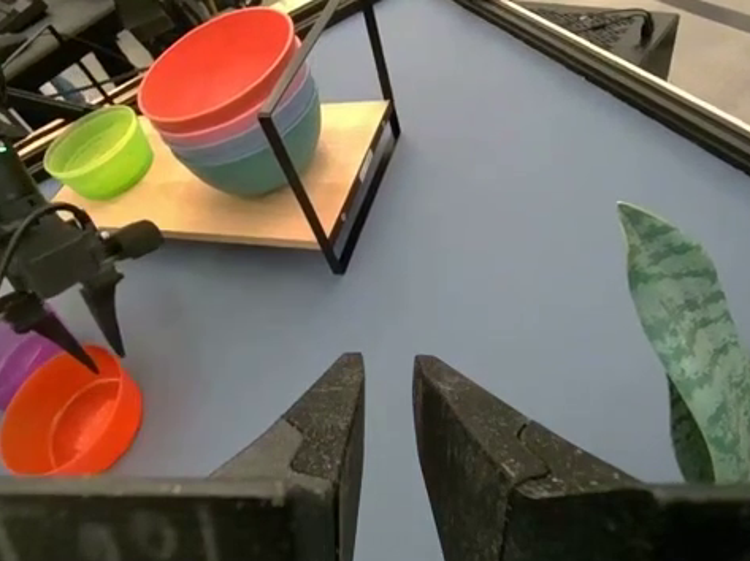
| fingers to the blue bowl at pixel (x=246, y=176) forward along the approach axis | 14 inches |
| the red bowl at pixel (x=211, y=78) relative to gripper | left 5 inches, up 3 inches and forward 16 inches |
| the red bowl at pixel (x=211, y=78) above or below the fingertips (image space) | above |
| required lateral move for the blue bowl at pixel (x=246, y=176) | left |
